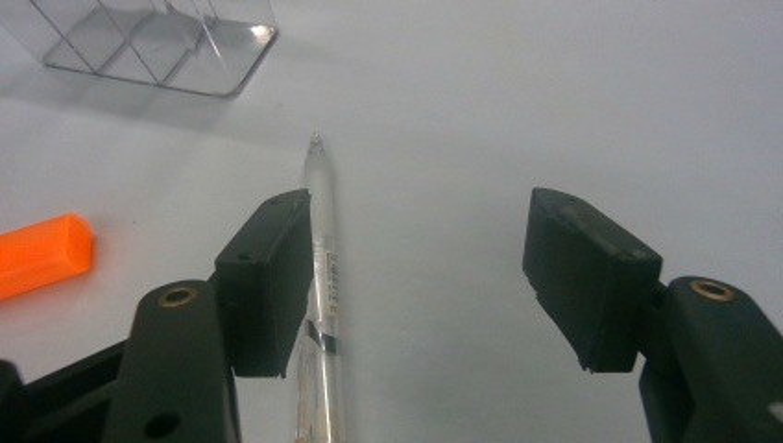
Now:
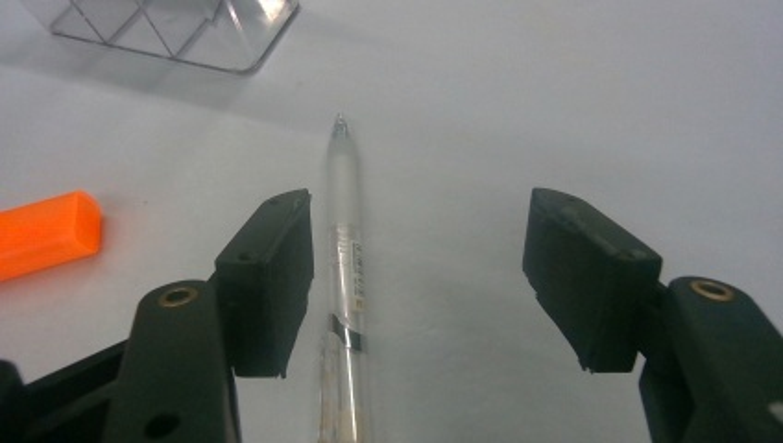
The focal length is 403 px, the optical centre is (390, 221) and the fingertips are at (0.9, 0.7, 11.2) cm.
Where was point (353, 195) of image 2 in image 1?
[329, 208]
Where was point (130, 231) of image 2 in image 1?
[119, 250]
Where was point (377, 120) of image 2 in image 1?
[352, 137]
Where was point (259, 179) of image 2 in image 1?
[241, 197]
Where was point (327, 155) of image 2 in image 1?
[304, 172]
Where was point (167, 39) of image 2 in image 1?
[152, 68]
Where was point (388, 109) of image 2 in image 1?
[363, 127]
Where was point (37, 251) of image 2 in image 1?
[32, 271]
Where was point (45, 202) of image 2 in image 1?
[38, 224]
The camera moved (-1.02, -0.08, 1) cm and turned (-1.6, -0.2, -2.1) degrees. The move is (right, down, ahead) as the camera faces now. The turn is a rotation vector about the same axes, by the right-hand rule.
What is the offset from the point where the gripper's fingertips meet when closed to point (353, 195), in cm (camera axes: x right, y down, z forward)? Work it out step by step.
Match in image 1: (329, 208)
Lens distortion: small
Corrected for the turn = (329, 208) rotated by (1.6, 0.2, 2.1) degrees = (331, 195)
Disparity in x = 331 - 353 = -22 px
Pixels from centre = 331 - 390 = -59 px
Depth = (focal length × move right - pixels from centre × move ahead) / disparity = (403 × (-1.02) - (-59) × 1) / (-22) = (-411.06 - (-59)) / (-22) = -352.06 / (-22) = 16.0 cm
Right of the camera = (x - centre x) × depth / focal length = (353 - 390) × 16.0 / 403 = -1.5 cm
Down from the camera = (y - centre y) × depth / focal length = (195 - 221) × 16.0 / 403 = -1.0 cm
Offset = (right, down, depth) - fingertips = (-1.5, -1.0, 16.0) - (0.9, 0.7, 11.2) = (-2.4, -1.7, 4.8) cm
Would the fingertips close on that exact spot? no
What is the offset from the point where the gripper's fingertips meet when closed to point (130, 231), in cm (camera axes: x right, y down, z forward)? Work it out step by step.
Match in image 1: (119, 250)
Lens distortion: small
Corrected for the turn = (119, 250) rotated by (1.6, 0.2, 2.1) degrees = (121, 229)
Disparity in x = 121 - 130 = -9 px, too small to triangulate
Depth by eye ≈ 15.3 cm
Right of the camera = (x - centre x) × depth / focal length = (130 - 390) × 15.3 / 403 = -9.9 cm
Down from the camera = (y - centre y) × depth / focal length = (231 - 221) × 15.3 / 403 = 0.4 cm
Offset = (right, down, depth) - fingertips = (-9.9, 0.4, 15.3) - (0.9, 0.7, 11.2) = (-10.8, -0.3, 4.1) cm
Would the fingertips close on that exact spot? no
